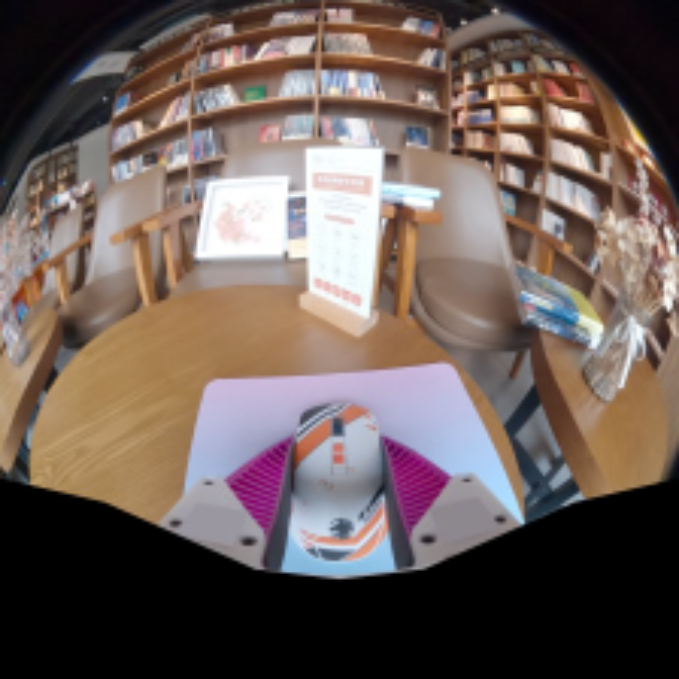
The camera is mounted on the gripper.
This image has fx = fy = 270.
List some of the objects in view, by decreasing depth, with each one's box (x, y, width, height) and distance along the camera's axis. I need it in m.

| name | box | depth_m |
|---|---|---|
| book | [500, 188, 15, 27] | 2.074 |
| book | [258, 124, 24, 18] | 1.374 |
| book | [406, 124, 24, 25] | 1.346 |
| book | [282, 115, 33, 24] | 1.211 |
| book | [288, 191, 18, 70] | 0.740 |
| brown leather chair | [170, 139, 166, 158] | 0.735 |
| white picture frame | [194, 176, 94, 85] | 0.730 |
| brown leather chair | [400, 149, 130, 203] | 0.633 |
| white menu sign | [306, 146, 79, 172] | 0.242 |

